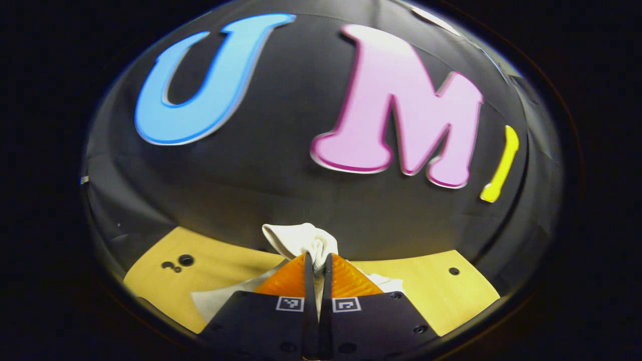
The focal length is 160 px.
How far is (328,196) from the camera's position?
0.257 m

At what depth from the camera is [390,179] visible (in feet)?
0.790

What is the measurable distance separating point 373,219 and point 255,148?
0.819ft

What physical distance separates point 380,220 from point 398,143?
168 millimetres

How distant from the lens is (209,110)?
0.171m

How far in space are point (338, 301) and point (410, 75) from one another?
307 mm

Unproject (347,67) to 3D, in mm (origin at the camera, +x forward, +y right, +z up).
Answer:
(162, 37, 179)

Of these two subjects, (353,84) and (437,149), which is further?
(437,149)

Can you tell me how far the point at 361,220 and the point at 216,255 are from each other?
0.391 meters

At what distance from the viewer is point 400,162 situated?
0.741 feet

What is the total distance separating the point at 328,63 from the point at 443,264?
709 millimetres

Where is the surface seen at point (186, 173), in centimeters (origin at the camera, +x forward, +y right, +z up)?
(23.3, -26.2, 2.3)

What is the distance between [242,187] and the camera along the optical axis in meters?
0.249

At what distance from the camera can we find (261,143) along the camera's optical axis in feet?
0.685

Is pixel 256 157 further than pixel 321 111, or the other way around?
pixel 256 157

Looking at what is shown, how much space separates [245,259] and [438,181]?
0.498 m

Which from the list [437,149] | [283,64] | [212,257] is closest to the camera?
[283,64]

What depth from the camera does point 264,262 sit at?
0.363 m

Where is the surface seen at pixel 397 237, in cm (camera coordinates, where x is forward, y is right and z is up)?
(32.8, 18.3, -14.5)

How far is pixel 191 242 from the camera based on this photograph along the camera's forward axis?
1.103 feet

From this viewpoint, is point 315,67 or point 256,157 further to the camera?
point 256,157

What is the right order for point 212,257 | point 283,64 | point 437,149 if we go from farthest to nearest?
1. point 212,257
2. point 437,149
3. point 283,64

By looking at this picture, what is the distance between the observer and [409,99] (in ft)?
0.596
